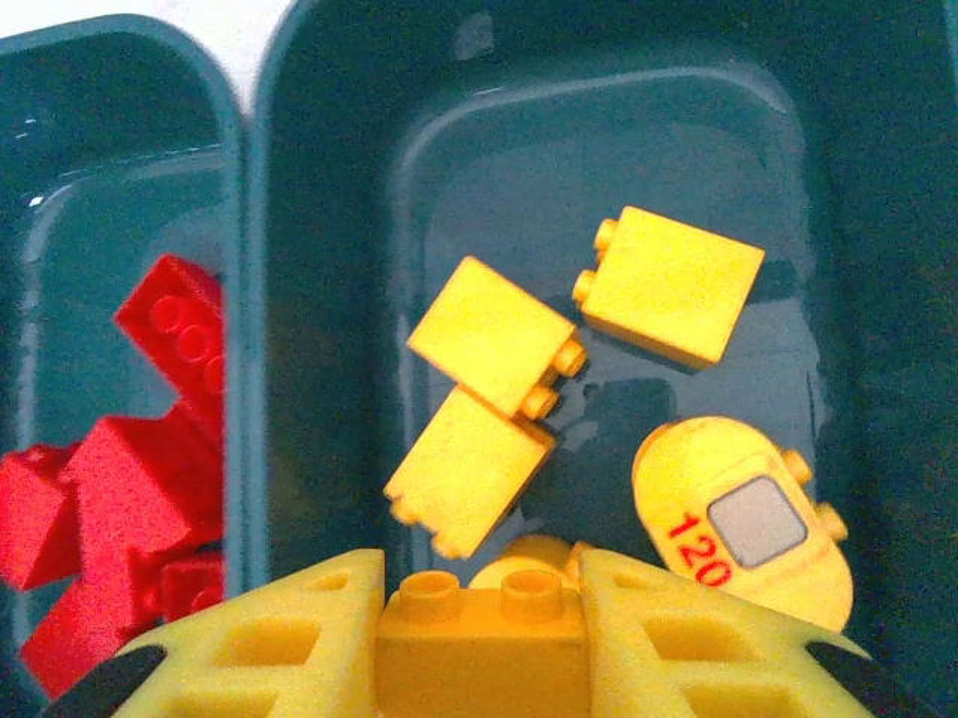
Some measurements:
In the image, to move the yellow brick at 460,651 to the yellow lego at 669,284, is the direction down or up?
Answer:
up
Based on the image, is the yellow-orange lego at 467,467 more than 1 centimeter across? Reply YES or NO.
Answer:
YES
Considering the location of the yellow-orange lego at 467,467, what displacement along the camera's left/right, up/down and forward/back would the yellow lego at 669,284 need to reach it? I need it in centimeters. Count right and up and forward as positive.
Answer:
[-5.4, -5.0, 1.0]
